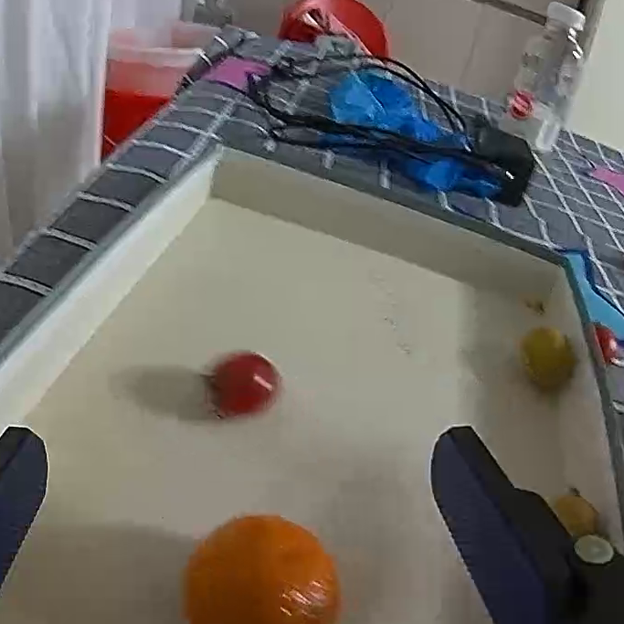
Looking through the camera, the cream tray is about 10 inches away.
The physical width of the red tomato comes out to 1 inch.
Of the yellow-green fruit and the red tomato, the camera is farther from the yellow-green fruit.
